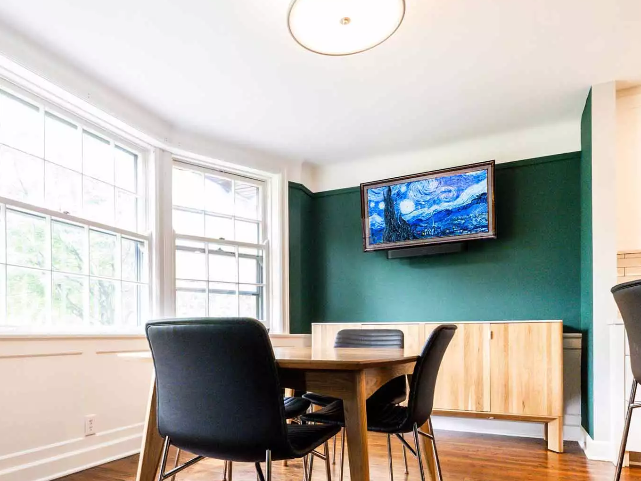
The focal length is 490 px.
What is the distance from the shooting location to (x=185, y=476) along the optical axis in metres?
2.77

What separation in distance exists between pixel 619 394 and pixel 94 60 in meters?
3.78

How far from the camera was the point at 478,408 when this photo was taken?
3603 millimetres

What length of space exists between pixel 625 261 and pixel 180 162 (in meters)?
3.55

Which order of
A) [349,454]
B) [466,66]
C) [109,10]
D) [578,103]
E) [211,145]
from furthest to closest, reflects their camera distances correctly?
1. [211,145]
2. [578,103]
3. [466,66]
4. [109,10]
5. [349,454]

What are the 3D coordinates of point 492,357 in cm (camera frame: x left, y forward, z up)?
(-127, 360, -86)

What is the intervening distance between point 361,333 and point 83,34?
7.70 feet

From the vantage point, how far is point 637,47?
2865 millimetres

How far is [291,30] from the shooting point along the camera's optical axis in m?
2.16

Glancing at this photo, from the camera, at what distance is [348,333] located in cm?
316

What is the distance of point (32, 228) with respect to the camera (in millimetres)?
2888

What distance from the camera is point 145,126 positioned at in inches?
144

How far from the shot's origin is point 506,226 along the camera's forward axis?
13.9 ft

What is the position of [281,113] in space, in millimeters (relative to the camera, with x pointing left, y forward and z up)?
(304, 3799, 977)

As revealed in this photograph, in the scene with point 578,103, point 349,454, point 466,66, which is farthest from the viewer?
point 578,103

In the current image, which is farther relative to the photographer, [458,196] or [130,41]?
[458,196]

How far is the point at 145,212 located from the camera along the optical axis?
150 inches

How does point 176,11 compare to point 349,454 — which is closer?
point 349,454

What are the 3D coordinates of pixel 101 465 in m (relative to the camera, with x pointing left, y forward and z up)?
(1.35, 2.98, -1.38)

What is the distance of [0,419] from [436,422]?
127 inches

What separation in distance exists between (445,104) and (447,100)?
0.08m

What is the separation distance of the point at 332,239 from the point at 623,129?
2693 millimetres
